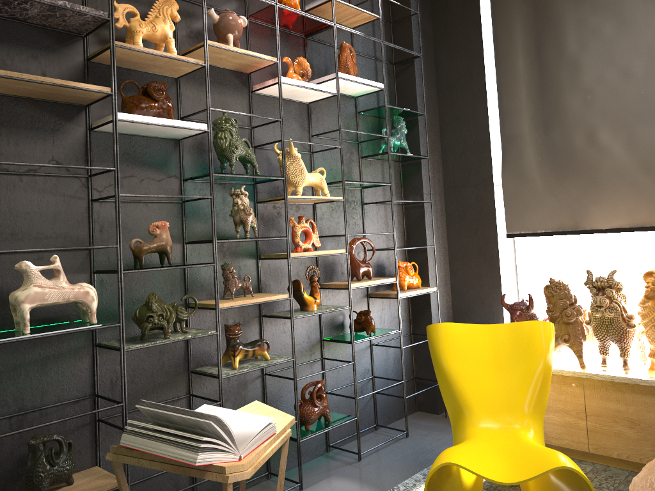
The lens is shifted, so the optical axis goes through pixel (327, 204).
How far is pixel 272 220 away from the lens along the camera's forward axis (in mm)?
3466

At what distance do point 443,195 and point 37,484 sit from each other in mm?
3360

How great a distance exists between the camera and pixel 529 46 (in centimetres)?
413

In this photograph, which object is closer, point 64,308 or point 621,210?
point 64,308

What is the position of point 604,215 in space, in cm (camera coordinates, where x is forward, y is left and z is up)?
(373, -183, -7)

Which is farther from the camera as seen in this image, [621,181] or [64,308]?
[621,181]

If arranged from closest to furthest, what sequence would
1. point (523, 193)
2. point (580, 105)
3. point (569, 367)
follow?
1. point (569, 367)
2. point (580, 105)
3. point (523, 193)

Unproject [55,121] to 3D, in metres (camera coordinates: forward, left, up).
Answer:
(2.57, 1.23, 0.38)

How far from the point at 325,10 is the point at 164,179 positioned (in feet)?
5.58

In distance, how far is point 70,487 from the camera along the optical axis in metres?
2.34

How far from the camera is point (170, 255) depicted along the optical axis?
8.94ft

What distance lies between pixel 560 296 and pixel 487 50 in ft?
6.77

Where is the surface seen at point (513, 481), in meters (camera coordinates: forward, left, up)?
(2.24, -0.74, -1.10)

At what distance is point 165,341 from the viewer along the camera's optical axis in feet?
8.48

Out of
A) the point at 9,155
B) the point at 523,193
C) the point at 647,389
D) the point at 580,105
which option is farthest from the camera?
the point at 523,193

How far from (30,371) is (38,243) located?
21.3 inches

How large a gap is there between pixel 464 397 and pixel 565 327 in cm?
86

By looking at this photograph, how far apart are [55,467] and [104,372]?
18.0 inches

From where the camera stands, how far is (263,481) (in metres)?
3.25

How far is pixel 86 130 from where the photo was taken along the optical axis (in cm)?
266

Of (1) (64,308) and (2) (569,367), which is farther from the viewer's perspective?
(2) (569,367)

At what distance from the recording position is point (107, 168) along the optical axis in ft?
8.02

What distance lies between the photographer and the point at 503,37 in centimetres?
425
